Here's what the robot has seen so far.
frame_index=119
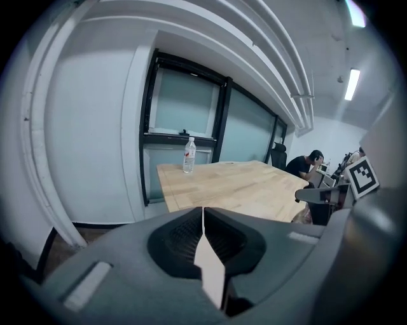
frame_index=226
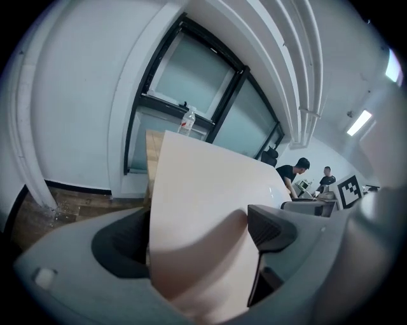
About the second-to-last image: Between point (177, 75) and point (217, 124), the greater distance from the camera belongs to point (217, 124).
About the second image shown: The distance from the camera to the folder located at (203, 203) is eight centimetres.
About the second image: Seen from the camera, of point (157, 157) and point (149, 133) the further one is point (149, 133).
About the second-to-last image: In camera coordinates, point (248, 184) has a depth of fifty-eight centimetres.
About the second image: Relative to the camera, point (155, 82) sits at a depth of sixty-seven centimetres.
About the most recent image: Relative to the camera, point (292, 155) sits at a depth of three hundred seven centimetres.
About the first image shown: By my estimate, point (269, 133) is two hundred four centimetres from the camera.
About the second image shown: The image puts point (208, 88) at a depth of ninety-three centimetres.
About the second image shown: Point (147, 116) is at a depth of eighty-one centimetres.
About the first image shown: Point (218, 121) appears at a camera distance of one hundred twenty centimetres.
